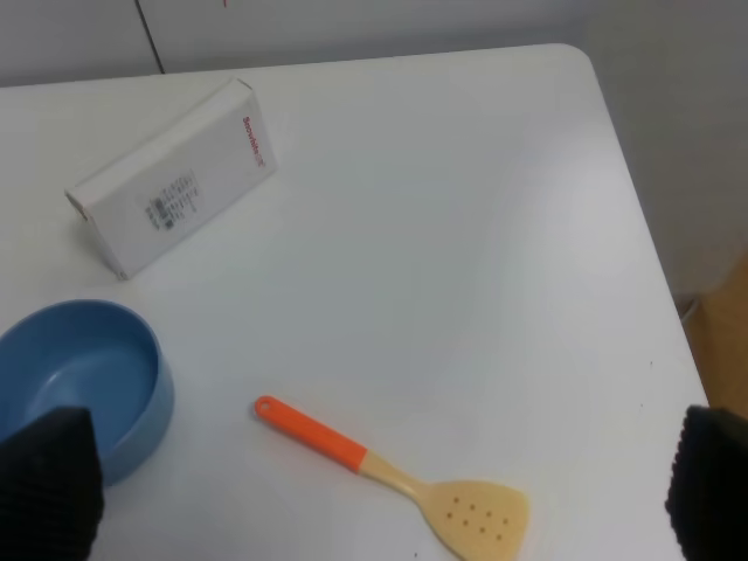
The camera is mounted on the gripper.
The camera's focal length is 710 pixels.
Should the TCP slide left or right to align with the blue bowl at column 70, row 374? My answer: left.
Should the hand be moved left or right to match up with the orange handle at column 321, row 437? From what I can see, left.
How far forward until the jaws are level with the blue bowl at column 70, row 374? Close to 32.4 cm.
